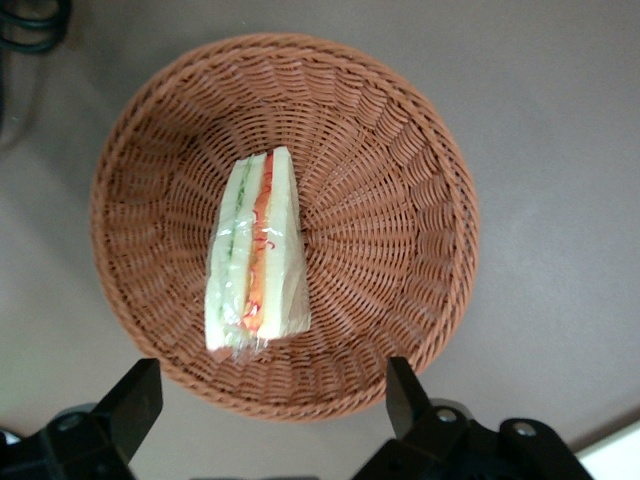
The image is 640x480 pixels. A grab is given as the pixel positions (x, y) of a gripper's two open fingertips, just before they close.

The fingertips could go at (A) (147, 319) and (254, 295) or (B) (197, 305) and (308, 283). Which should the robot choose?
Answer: B

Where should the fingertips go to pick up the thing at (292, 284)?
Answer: [[182, 285], [314, 275]]

